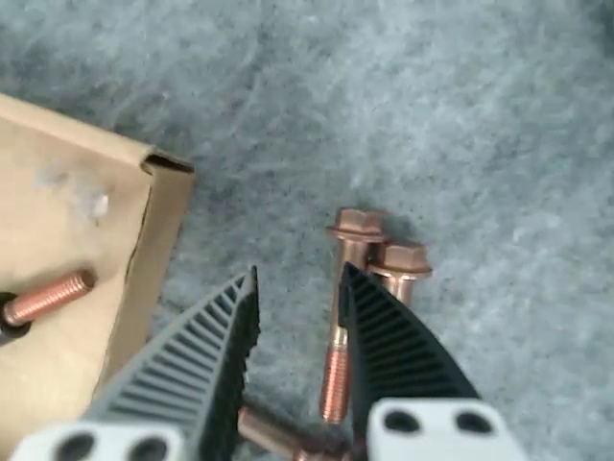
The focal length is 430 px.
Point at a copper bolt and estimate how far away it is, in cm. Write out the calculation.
Position in the image: (401, 264)
Edges: (378, 249), (418, 278)
Size in the image = sqrt((418 - 378)**2 + (278 - 249)**2) = 49 px
Real size ~ 1.5 cm
Distance = focal length * real size / size in the image = 430 * 1.5 / 49 = 13.2 cm
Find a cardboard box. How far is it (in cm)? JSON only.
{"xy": [60, 162], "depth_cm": 15.9}
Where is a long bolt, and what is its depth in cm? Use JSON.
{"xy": [48, 298], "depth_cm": 15.1}
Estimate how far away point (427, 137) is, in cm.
14.6
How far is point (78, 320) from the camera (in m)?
0.164
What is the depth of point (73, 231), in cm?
16.1
